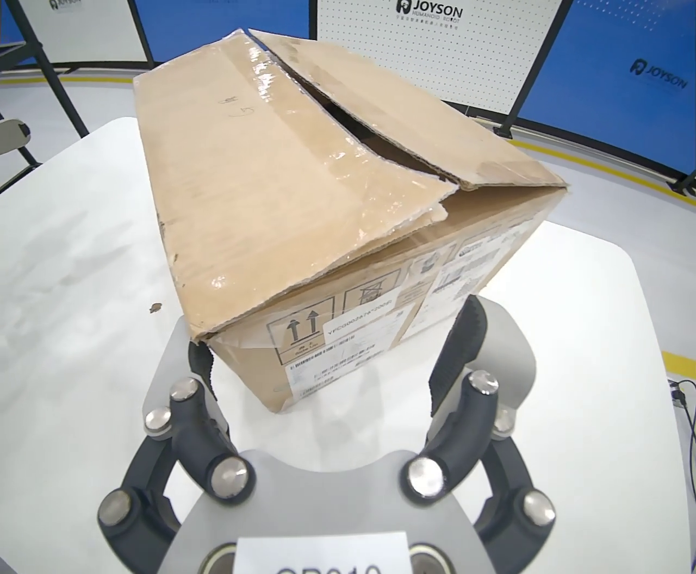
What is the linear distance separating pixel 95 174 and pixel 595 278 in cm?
78.8

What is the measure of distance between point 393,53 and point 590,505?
2.381 meters

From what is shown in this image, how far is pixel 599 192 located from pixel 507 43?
1119mm

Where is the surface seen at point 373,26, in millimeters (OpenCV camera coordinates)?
(239, -1757, 1625)

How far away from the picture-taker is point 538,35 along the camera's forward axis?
4.639 ft

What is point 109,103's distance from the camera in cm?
180.7

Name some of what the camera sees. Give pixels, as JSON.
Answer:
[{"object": "cardboard box", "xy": [304, 180]}]

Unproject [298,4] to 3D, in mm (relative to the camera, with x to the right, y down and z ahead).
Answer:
(-260, -1913, 1605)

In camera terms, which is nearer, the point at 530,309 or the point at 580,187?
the point at 530,309

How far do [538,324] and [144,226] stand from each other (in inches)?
20.54

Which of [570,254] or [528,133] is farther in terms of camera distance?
[528,133]

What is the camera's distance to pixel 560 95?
1.620 meters

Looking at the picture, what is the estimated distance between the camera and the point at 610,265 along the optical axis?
0.360 meters

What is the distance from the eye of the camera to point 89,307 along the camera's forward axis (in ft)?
0.929

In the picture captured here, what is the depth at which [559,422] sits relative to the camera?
24.8cm

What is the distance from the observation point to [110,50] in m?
2.005

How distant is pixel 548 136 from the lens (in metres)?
1.837

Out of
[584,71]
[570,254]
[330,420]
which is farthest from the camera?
[584,71]
